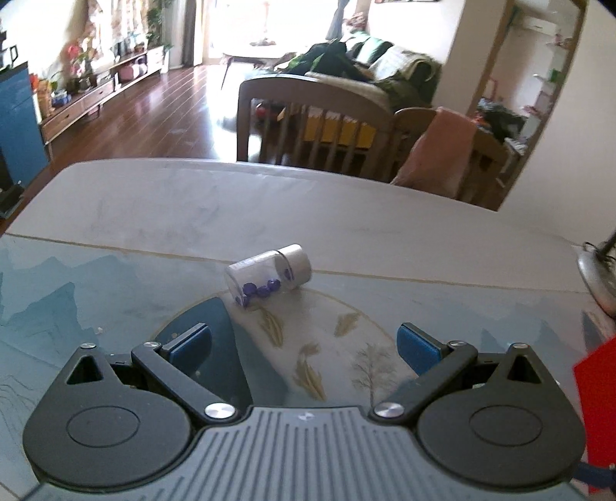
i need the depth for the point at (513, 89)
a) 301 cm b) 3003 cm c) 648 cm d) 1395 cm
a
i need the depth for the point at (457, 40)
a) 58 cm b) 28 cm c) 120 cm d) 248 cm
c
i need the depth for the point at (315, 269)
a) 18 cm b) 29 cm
b
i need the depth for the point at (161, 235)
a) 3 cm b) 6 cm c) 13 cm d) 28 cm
d
